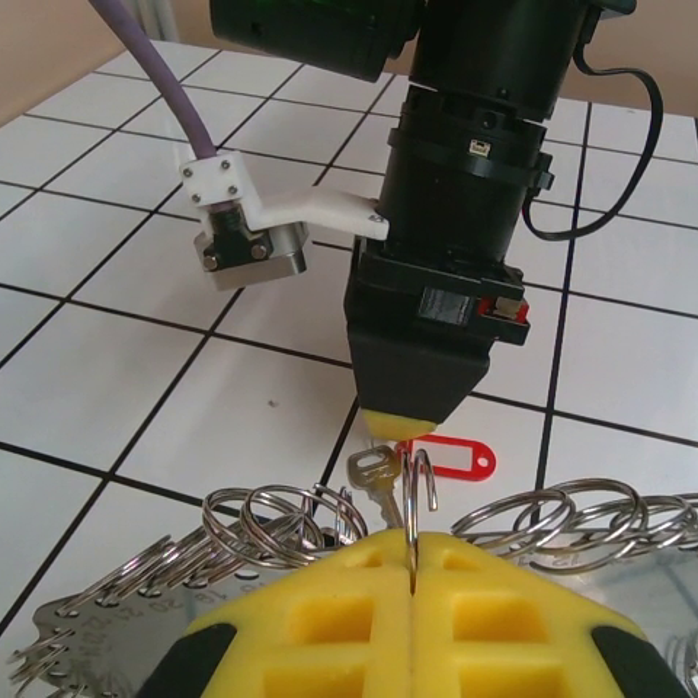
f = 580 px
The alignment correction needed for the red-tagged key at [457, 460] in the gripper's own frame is 23 millimeters right and 103 millimeters down.
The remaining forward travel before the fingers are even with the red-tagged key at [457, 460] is 164 millimeters.
